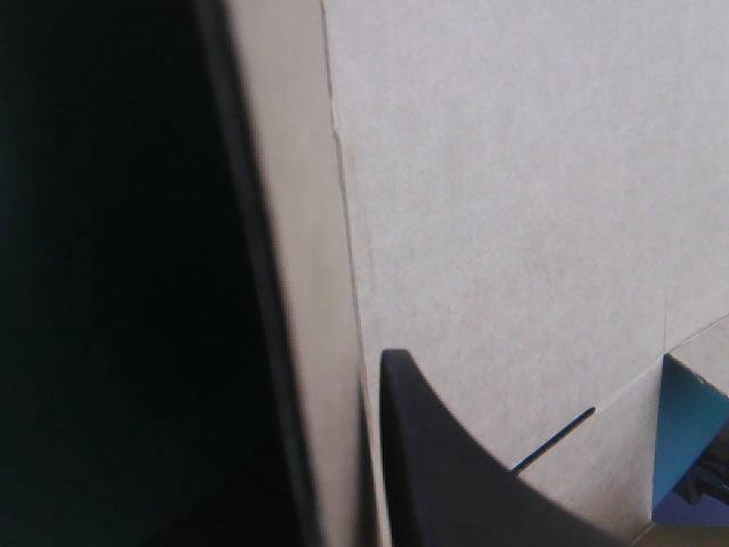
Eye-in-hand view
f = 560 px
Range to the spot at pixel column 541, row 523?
about 6.1 cm
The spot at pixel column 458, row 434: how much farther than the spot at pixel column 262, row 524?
about 2.1 cm
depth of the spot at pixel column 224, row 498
about 6.8 cm
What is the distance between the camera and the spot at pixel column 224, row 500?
about 6.8 cm
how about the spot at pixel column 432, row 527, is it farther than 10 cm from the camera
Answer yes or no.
no
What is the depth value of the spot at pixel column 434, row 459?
about 7.6 cm
